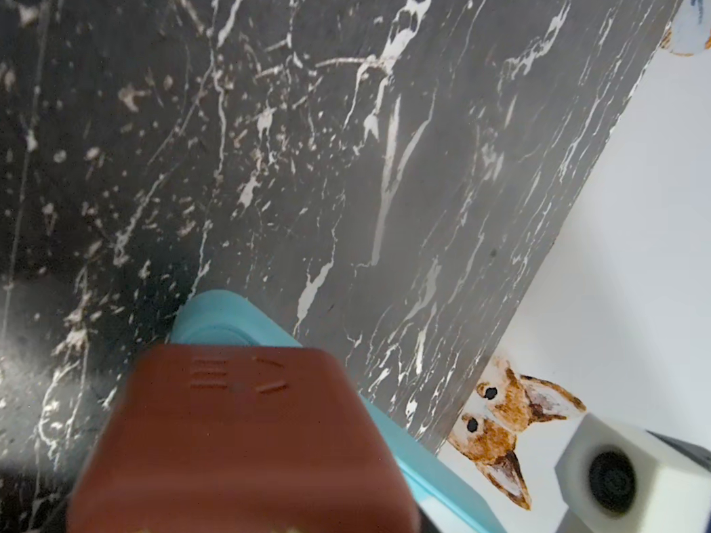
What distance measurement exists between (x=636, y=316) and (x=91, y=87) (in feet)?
1.861

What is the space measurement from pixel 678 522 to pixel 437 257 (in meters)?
0.158

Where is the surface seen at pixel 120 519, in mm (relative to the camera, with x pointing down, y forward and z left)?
(34, 59, 33)

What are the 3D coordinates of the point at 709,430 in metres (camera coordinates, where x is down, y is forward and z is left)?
(0.144, 0.527, -0.319)

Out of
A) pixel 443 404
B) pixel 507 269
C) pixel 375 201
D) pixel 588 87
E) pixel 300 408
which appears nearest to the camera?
pixel 300 408

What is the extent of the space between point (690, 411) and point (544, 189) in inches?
10.99

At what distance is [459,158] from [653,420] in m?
0.422

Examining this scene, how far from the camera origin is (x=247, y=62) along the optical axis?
121 mm

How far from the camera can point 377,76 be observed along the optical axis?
0.170 m

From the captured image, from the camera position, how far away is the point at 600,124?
0.452 metres

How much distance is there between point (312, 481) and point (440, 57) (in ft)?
0.570

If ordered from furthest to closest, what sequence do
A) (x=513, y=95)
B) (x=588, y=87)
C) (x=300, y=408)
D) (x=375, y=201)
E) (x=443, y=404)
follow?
(x=443, y=404) → (x=588, y=87) → (x=513, y=95) → (x=375, y=201) → (x=300, y=408)

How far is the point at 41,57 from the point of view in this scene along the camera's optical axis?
78 mm

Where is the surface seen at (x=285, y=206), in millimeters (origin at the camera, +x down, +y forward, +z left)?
(-20, 159, 26)

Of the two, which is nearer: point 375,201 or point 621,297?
point 375,201

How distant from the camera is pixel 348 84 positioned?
15.9cm

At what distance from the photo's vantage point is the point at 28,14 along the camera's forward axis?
74 millimetres

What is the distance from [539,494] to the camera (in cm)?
59.7

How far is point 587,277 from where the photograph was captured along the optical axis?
558 mm

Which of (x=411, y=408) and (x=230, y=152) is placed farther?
(x=411, y=408)

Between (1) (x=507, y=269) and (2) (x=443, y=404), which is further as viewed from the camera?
(2) (x=443, y=404)

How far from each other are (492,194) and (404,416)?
18.5 cm

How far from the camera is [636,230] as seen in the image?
0.538 metres
